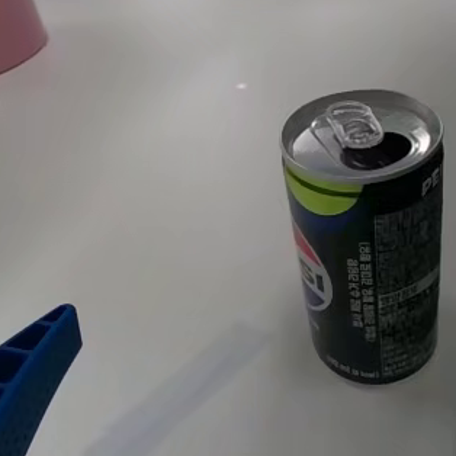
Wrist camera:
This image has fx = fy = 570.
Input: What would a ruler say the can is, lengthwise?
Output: roughly 11 cm
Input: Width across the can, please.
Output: roughly 5 cm
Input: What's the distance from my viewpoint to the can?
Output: roughly 18 cm
